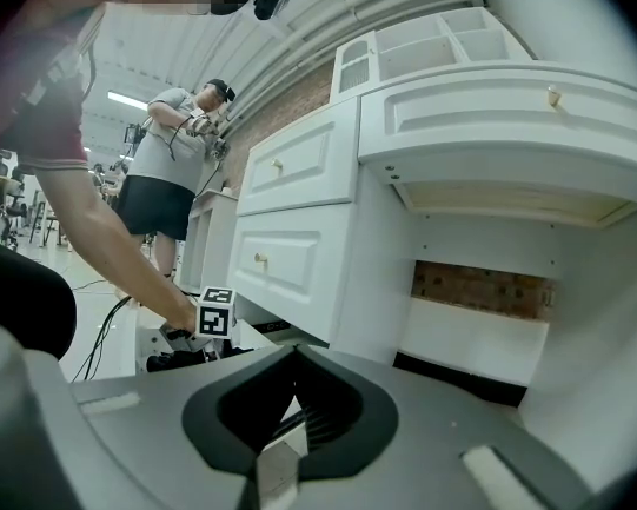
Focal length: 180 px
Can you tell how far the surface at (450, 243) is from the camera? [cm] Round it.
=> 58
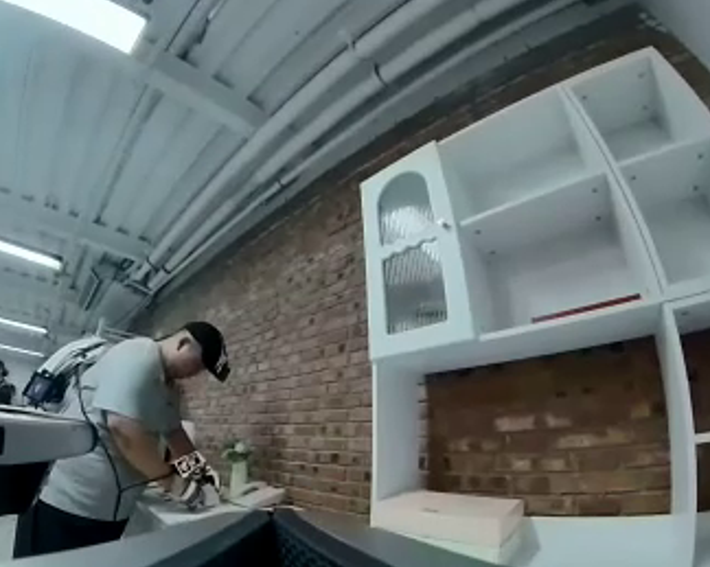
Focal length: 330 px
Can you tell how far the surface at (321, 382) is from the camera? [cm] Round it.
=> 148
